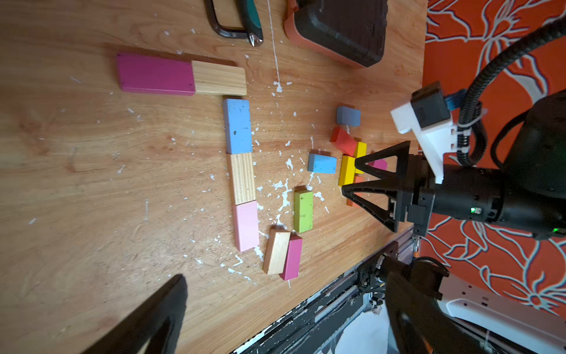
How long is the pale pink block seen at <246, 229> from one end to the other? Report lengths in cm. 5.9
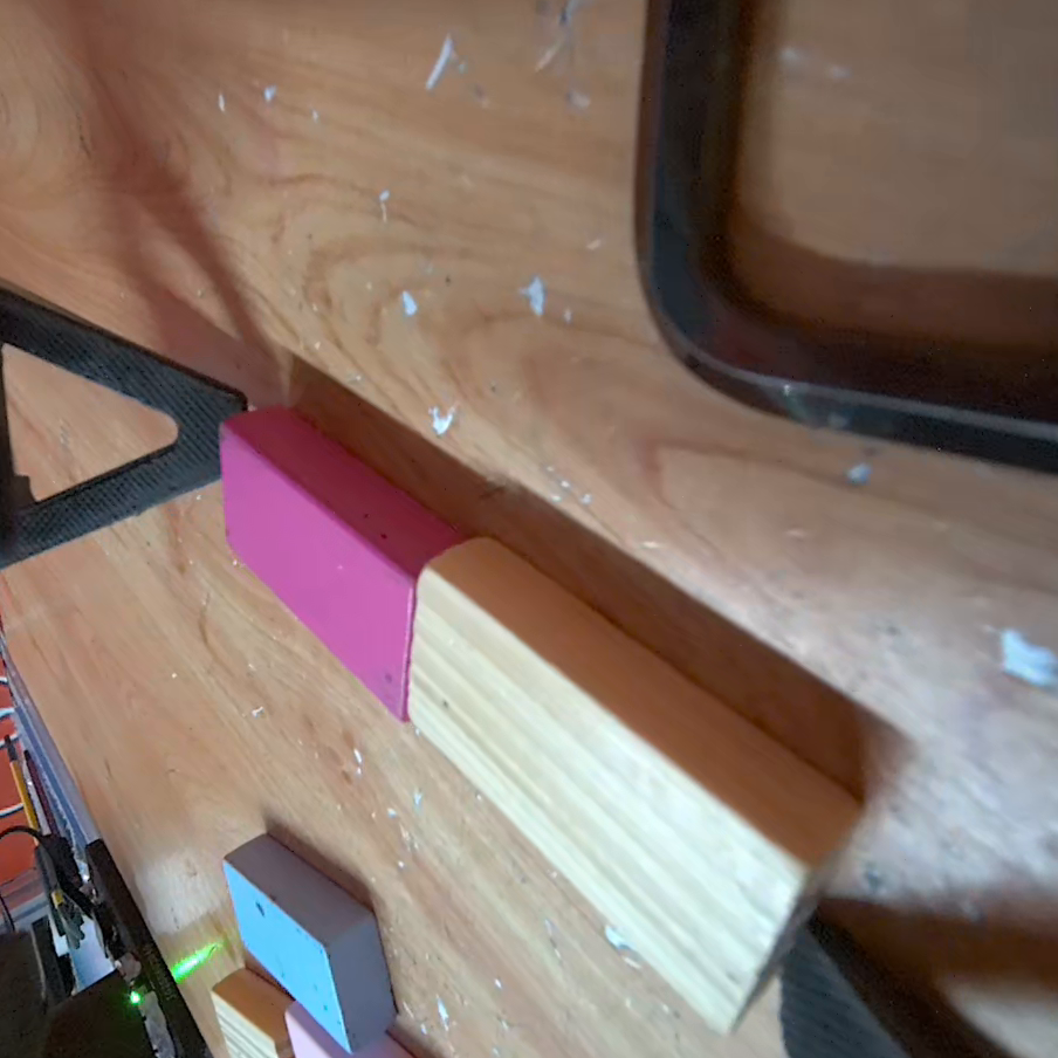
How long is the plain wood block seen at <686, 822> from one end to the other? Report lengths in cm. 5.7
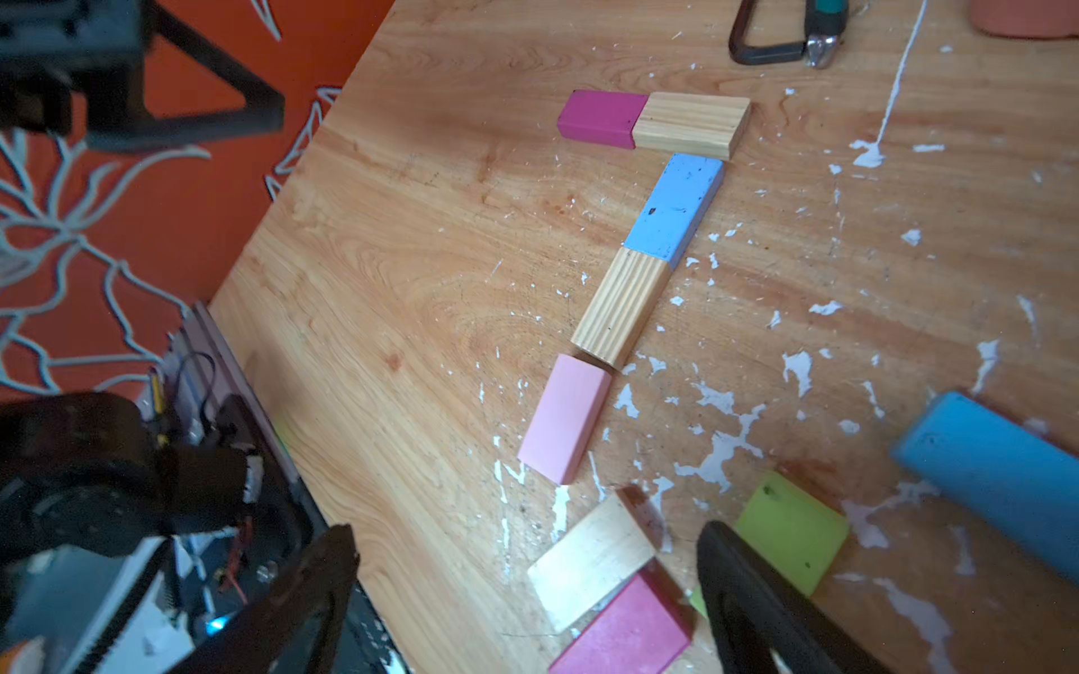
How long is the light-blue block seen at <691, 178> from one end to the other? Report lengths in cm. 6.1
